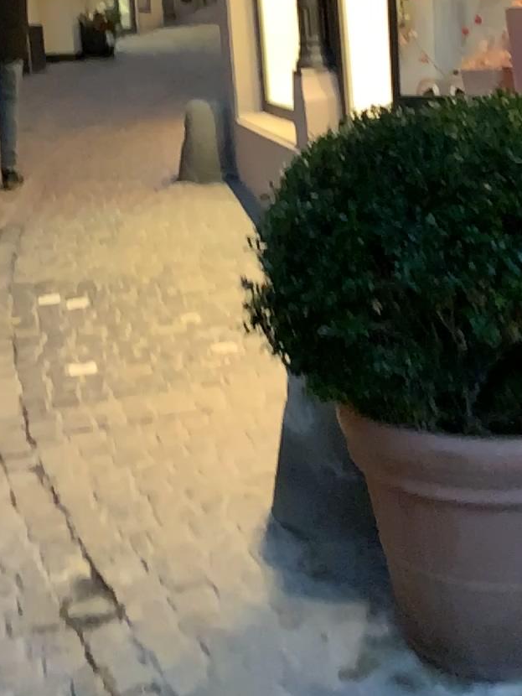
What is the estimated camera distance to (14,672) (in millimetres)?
2538

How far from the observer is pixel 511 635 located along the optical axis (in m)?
2.38

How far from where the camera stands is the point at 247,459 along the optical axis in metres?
3.46

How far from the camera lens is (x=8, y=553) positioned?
3028 millimetres

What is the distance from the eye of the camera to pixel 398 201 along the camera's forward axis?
2.06 metres

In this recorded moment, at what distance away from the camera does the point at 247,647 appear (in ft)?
8.46

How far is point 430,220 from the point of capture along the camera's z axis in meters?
2.03

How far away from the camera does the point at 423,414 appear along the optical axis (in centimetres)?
227

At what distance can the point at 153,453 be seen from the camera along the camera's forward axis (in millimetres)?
3546
